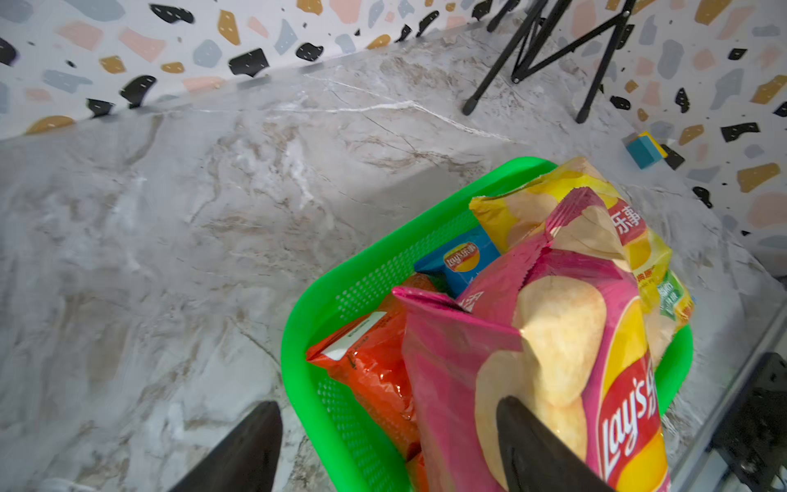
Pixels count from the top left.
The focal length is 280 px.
- gap fingertips the small red bag at (371,365) (metres): 0.128
